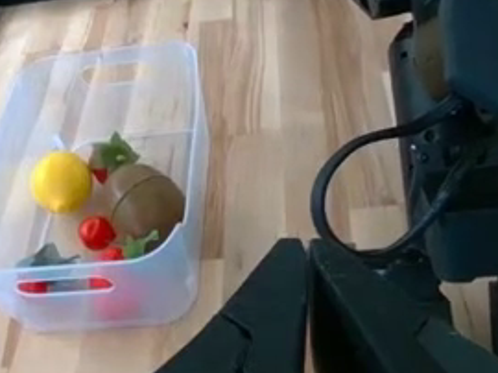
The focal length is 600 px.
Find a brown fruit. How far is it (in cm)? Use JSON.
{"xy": [148, 200], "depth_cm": 39.9}
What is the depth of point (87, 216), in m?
0.43
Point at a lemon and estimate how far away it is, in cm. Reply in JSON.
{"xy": [61, 176], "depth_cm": 41.9}
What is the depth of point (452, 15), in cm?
23.8
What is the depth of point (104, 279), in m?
0.35
